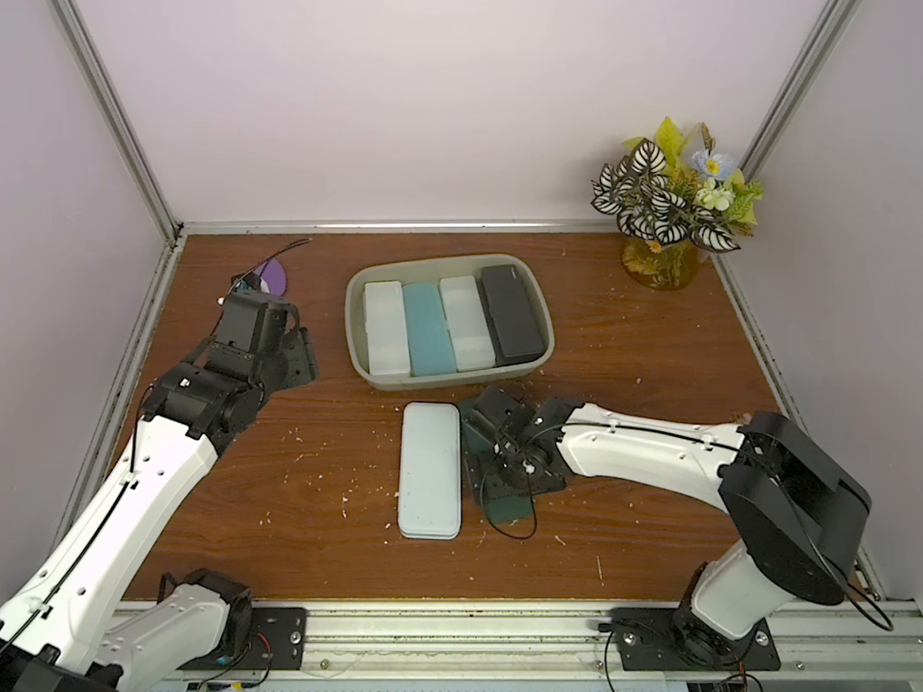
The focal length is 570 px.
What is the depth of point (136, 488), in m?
0.46
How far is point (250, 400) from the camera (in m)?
0.54
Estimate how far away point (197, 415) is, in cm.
50.6
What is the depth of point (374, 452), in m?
0.92
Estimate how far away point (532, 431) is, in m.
0.64
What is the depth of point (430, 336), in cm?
103.7
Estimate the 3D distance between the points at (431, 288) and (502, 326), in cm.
16.0
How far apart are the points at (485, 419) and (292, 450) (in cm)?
37.5
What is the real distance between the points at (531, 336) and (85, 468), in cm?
79.2
